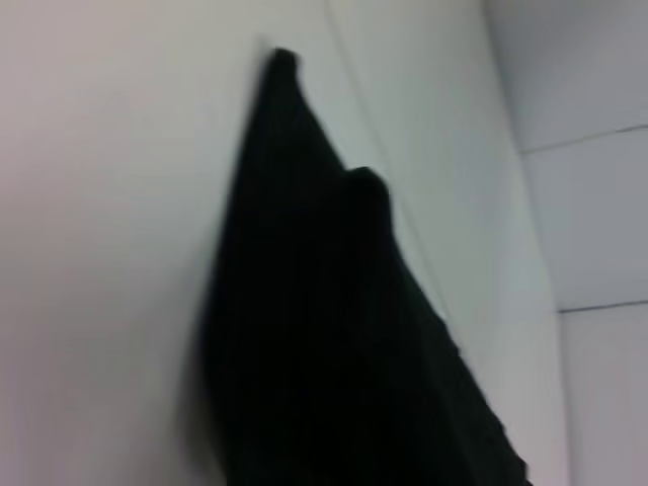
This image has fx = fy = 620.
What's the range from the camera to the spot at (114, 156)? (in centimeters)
Roughly 16.5 cm from the viewpoint.
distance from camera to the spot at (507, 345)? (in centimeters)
I'd estimate 65.7 cm.
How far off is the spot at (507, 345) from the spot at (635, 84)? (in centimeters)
The distance is about 47.1 cm.
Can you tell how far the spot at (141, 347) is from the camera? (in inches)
Roughly 6.4 in from the viewpoint.
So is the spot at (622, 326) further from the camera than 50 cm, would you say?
Yes.
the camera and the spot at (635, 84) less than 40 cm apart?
No.
